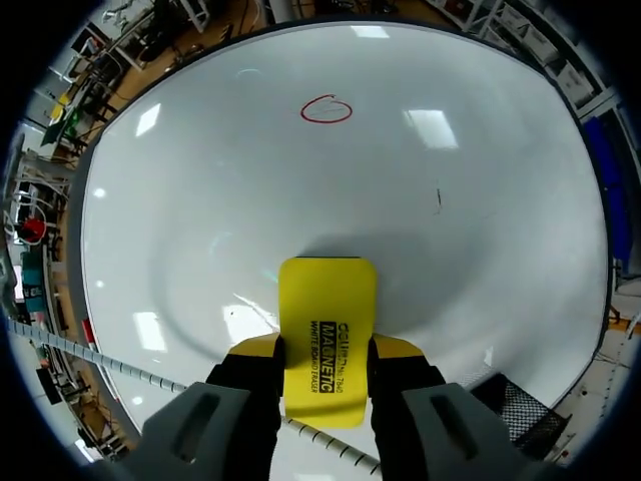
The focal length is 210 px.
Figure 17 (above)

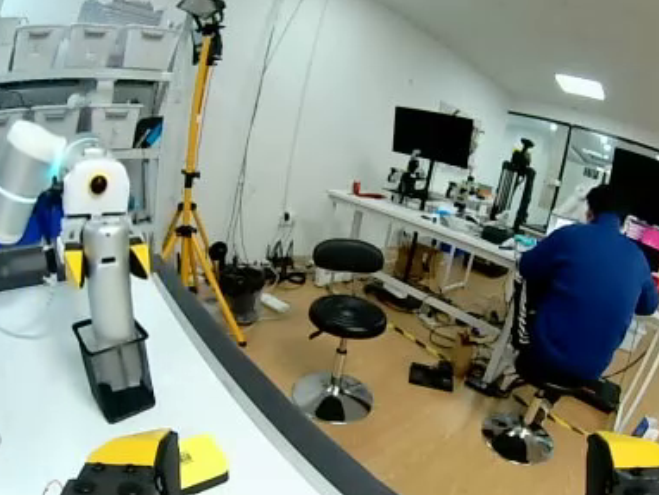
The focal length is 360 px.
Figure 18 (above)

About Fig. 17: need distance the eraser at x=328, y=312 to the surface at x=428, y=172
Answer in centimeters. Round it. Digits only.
11
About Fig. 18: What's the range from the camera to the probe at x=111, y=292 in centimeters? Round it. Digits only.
32
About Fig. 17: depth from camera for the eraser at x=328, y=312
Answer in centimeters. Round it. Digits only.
9
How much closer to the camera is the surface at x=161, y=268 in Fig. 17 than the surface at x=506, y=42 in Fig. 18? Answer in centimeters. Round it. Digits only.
302
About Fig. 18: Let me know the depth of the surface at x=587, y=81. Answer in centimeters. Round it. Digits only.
325
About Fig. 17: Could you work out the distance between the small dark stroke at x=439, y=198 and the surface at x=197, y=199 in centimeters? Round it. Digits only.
17
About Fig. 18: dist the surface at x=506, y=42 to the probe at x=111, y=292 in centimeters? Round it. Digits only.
420
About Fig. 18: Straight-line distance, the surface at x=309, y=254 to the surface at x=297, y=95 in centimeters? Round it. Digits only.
146
